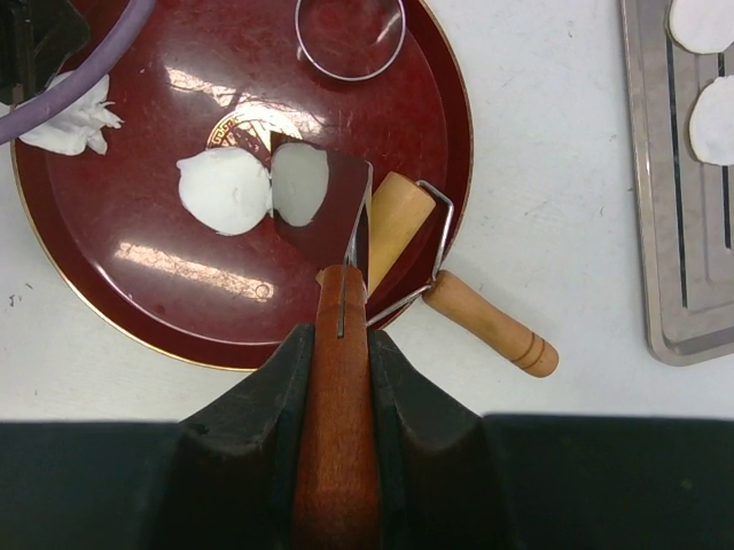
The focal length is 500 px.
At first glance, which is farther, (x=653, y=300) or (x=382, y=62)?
(x=653, y=300)

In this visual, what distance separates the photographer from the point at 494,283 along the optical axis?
0.409 metres

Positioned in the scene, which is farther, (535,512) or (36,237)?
(36,237)

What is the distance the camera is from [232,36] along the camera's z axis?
33.0cm

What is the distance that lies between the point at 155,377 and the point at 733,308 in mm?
499

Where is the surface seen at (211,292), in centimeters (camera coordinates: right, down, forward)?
(-11.6, 1.3, 36.7)

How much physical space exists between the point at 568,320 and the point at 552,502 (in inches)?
16.89

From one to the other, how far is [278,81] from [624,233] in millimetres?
302

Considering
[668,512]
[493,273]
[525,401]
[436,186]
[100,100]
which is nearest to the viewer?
[668,512]

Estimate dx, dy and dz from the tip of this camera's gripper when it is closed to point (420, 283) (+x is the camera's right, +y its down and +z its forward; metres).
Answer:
(0.047, -0.012, 0.218)

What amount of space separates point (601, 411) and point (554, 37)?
12.63 inches

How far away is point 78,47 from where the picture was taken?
0.290 m

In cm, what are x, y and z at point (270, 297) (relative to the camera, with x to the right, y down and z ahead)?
(-7.3, 1.7, 37.5)

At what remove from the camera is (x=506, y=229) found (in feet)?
1.311

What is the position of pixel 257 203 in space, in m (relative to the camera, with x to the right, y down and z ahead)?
(-0.078, -0.051, 0.352)

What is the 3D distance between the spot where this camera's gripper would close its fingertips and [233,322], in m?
0.245

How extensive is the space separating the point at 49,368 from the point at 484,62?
395 mm

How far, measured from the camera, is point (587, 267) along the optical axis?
1.379 feet

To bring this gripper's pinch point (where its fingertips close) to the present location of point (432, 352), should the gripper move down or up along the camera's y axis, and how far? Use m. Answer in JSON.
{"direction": "down", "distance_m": 0.046}

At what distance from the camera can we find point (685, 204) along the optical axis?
42.1cm

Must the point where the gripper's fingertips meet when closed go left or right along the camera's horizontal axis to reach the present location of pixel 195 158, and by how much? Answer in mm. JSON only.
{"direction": "left", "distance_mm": 111}

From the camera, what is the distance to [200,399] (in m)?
0.387

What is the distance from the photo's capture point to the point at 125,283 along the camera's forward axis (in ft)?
1.167

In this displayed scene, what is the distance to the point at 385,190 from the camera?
341 mm

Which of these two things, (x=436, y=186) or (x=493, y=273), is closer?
(x=436, y=186)

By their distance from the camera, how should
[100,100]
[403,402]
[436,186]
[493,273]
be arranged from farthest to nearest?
[493,273]
[436,186]
[100,100]
[403,402]

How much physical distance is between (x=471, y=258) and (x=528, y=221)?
5.4 centimetres
